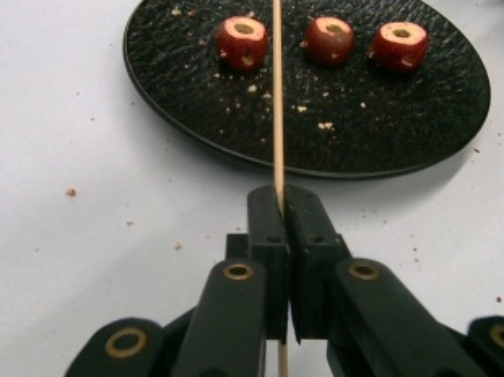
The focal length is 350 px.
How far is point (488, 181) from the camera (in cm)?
18.3
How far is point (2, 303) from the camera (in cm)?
13.0
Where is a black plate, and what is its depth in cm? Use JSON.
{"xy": [404, 119], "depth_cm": 18.6}
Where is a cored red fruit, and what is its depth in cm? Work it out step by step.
Position in the image: (399, 46)
Endpoints: (374, 37), (425, 54)
Size in pixels = √((425 − 374)² + (54 − 37)²) = 54 px
True size ≈ 3.1 cm
Distance from the camera = focal length × true size / size in pixels = 350 × 3.1 / 54 = 20.1 cm
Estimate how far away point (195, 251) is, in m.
0.148
